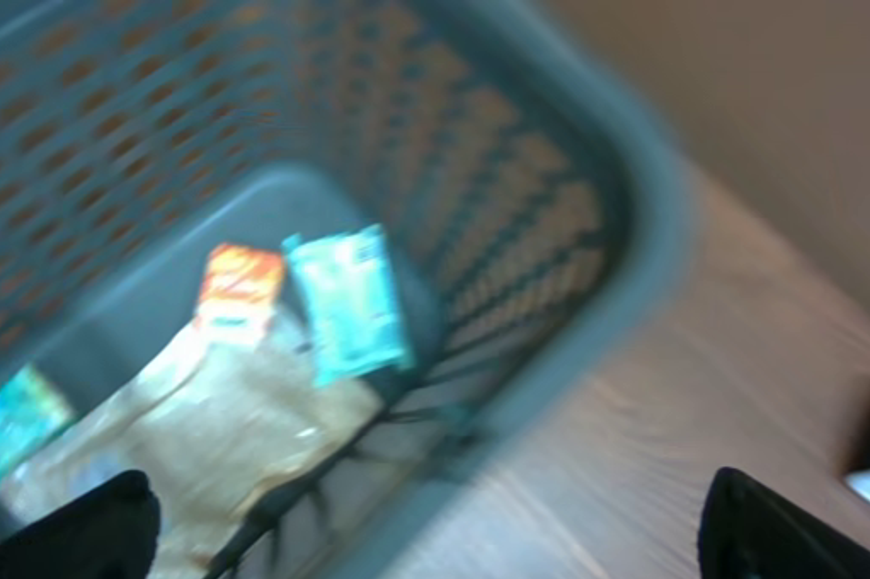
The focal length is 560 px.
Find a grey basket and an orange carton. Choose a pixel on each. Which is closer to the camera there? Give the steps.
Grey basket: pixel (89, 137), depth ≈ 32.9 cm
Orange carton: pixel (244, 275), depth ≈ 43.6 cm
Compare the depths: 32.9 < 43.6
Answer: grey basket
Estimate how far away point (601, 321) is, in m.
0.22
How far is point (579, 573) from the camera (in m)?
0.45
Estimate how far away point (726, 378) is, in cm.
51.5
